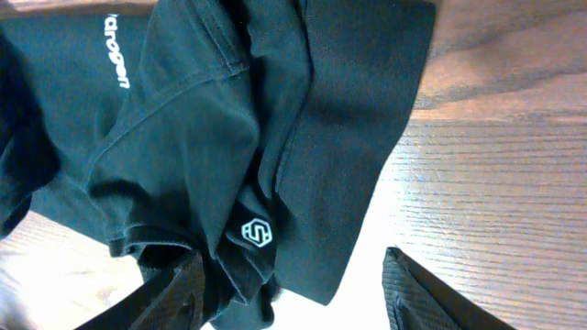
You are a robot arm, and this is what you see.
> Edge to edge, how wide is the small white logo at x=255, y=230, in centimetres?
1.6 cm
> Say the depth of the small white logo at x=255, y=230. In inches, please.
7.0 in
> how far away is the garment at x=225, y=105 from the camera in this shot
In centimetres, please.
17.5 cm
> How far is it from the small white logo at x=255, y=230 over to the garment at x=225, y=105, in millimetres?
76 mm
